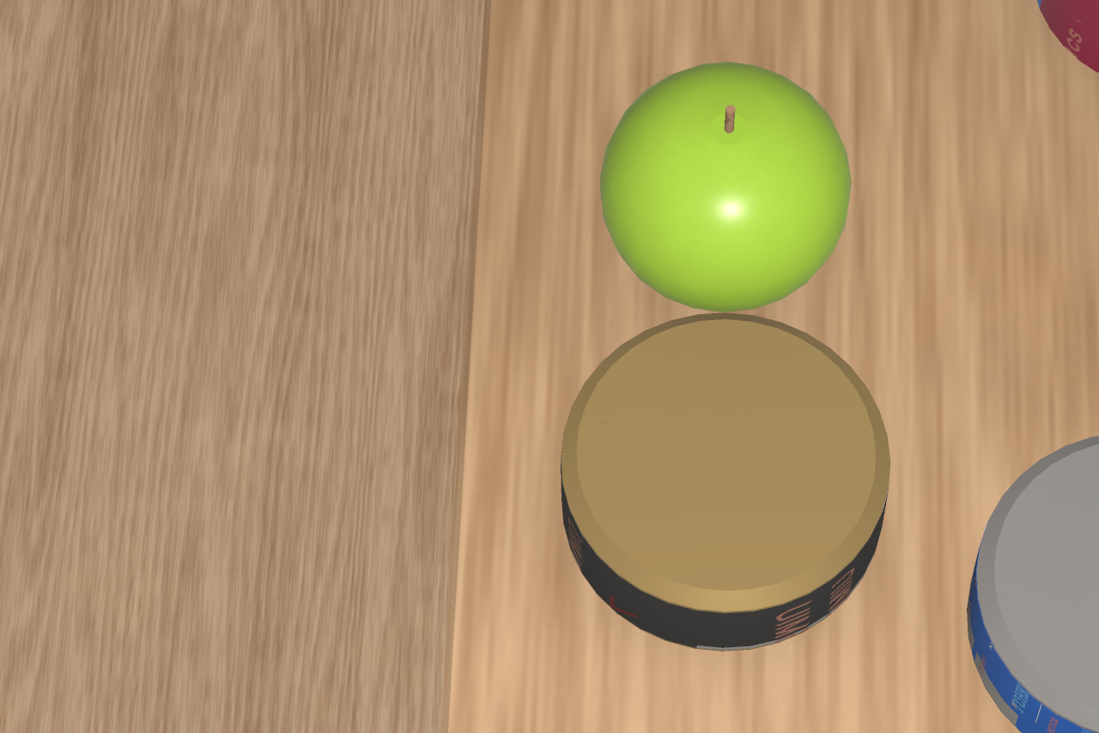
Q: Camera-to-surface at (x=942, y=262) range in mm? Tell me briefly.
A: Roughly 974 mm from the viewpoint.
Q: how much further back is the surface at (x=93, y=361) compared to the can located at (x=724, y=481)
In mm, please. Tell me briefly.
A: Just about 923 mm.
Q: Need to know the nearer one: the surface at (x=44, y=583) or the surface at (x=839, y=721). Tell me briefly.
A: The surface at (x=839, y=721) is in front.
Q: Do you think the surface at (x=1011, y=585) or the surface at (x=90, y=192) is closer to the camera? Tell me briefly.
A: It looks like the surface at (x=1011, y=585) is nearer.
Q: What's the distance from my viewpoint to the surface at (x=695, y=578) in mm? Tell me briefly.
A: Roughly 895 mm from the viewpoint.
